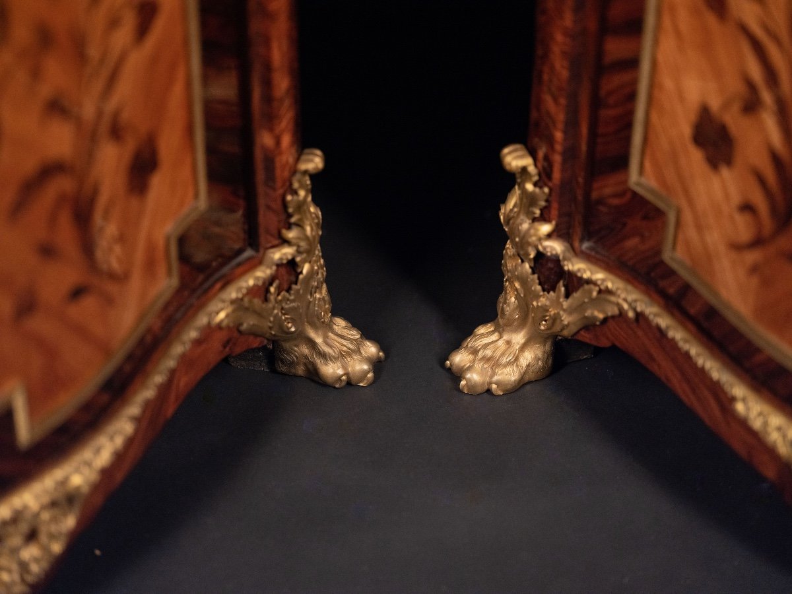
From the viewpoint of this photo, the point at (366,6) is 143.6 cm away.
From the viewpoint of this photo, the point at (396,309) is 133.3 cm away.
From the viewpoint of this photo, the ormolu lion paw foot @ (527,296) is 119.5 cm away.
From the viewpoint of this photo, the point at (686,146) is 105.4 cm away.
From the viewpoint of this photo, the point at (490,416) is 119.4 cm away.
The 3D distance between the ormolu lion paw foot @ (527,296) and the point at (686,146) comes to 18.5 cm.
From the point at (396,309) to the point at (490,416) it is 16.7 cm.
